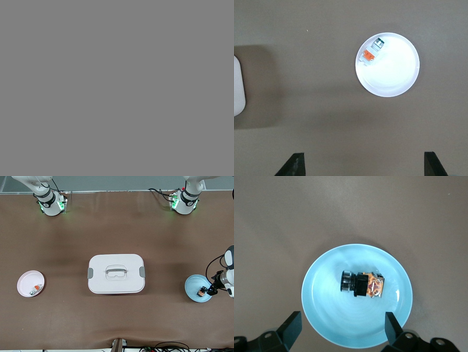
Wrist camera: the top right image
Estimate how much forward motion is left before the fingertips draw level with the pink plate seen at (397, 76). 442 millimeters.
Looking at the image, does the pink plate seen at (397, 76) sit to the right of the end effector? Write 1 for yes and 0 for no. 1
